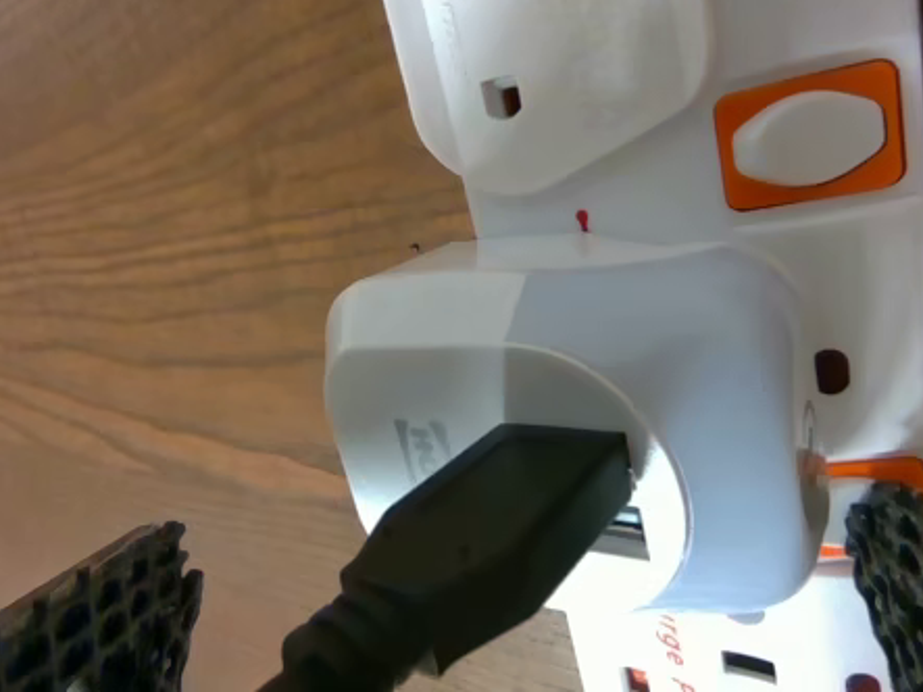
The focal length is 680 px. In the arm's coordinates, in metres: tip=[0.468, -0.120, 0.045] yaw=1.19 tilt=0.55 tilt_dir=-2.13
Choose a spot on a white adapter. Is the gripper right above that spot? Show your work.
White adapter: pixel (669, 86)
Going straight down, the gripper lands at: (634, 407)
Error right in the picture ≈ 0.012 m
Error up in the picture ≈ 0.063 m
Picture right, in the arm's axes = (cos(yaw), sin(yaw)) = (cos(1.19), sin(1.19)) = (0.372, 0.928)
Picture up, in the arm's axes = (-sin(yaw), cos(yaw)) = (-0.928, 0.372)
Move = error right × picture right + error up × picture up = 0.012 × (0.372, 0.928) + 0.063 × (-0.928, 0.372) = (-0.054, 0.035) m
Target = tip + move = (0.468, -0.120) + (-0.054, 0.035) = (0.414, -0.085) m
Distance to move = √((-0.054)² + 0.035²) = 0.064 m
Lined up (within 0.02 m)? 0.064 ≥ 0.02, so no
